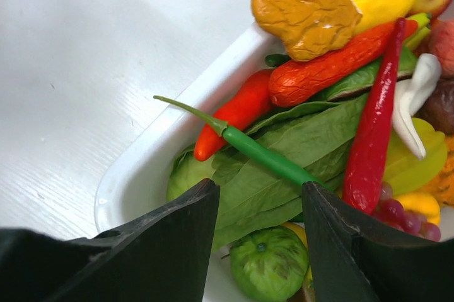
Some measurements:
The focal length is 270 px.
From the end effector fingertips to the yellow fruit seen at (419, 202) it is 7.1 inches.
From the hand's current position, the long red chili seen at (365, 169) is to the right.
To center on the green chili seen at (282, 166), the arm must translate right.
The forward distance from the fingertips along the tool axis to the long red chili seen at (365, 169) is 1.7 inches.
